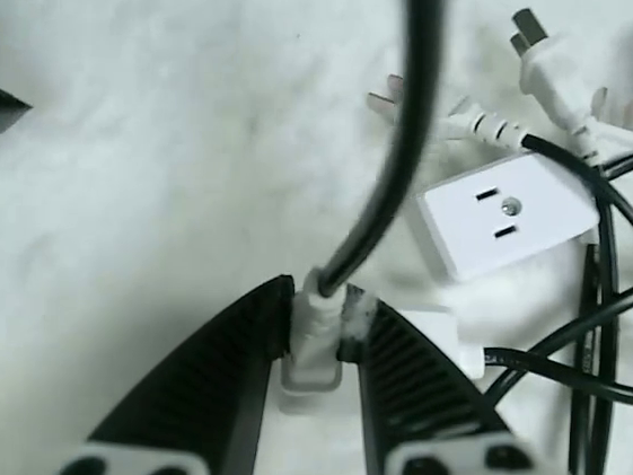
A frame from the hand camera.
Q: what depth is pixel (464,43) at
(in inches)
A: roughly 6.7in
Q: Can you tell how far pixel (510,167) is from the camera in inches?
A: roughly 5.8in
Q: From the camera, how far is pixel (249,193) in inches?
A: roughly 6.2in
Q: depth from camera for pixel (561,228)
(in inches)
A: roughly 5.7in
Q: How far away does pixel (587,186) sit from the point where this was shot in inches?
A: roughly 5.8in
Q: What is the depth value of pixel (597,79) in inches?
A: roughly 6.4in
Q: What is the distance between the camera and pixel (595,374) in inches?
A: roughly 5.6in
